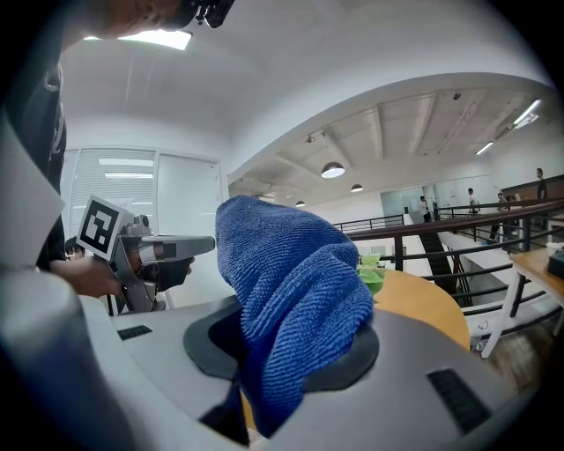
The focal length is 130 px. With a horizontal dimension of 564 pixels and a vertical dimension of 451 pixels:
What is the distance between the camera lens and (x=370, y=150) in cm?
419.2

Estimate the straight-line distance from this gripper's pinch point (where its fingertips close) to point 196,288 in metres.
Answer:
1.977

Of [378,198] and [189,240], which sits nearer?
[189,240]

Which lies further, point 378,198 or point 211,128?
point 378,198

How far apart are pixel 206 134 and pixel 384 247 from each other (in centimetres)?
738.0

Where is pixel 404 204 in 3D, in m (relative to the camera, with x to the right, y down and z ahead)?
(5.396, -0.968, 4.663)

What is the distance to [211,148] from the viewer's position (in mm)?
1864

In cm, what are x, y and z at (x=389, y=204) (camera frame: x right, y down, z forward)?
(476.0, -98.1, 504.3)

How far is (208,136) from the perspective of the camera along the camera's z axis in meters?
1.812

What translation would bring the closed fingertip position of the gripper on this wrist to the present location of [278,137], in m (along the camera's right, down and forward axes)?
(-0.044, -1.081, 1.269)

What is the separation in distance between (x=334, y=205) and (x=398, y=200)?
303.0 centimetres

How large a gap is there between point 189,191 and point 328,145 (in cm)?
410.2

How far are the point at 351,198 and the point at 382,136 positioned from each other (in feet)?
9.983

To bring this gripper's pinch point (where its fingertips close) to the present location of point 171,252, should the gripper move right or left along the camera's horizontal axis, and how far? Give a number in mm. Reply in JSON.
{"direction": "left", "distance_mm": 139}

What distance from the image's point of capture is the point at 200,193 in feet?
5.680

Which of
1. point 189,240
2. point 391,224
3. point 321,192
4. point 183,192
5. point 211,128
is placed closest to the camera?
point 189,240

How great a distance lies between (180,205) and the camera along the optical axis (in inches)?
58.80

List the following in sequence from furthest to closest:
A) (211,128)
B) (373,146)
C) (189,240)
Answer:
(373,146), (211,128), (189,240)

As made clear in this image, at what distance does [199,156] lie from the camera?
1.693 meters

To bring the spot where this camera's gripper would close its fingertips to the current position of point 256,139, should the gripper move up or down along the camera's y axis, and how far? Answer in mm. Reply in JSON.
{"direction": "up", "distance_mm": 1270}

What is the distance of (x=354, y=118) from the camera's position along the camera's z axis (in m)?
2.683

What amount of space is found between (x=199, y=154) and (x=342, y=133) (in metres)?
3.831

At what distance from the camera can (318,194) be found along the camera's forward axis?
653.2cm

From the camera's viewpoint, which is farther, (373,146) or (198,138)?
(373,146)

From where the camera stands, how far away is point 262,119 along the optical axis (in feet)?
5.152

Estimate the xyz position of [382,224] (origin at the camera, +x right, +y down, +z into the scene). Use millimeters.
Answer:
(4423, -107, 5181)

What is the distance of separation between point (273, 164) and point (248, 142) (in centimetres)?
278.9
